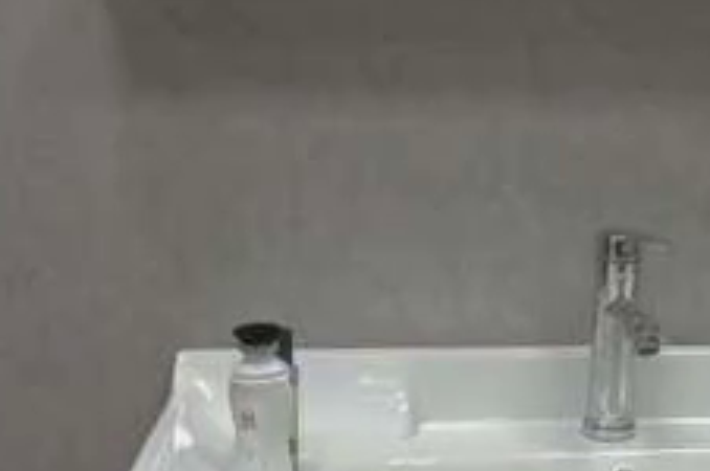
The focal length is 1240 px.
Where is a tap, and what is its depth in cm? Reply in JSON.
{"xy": [623, 328], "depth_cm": 111.1}
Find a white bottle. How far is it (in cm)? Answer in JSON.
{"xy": [262, 384], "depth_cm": 82.4}
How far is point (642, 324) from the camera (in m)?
1.101
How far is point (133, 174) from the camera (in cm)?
110.9
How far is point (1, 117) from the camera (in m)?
1.085
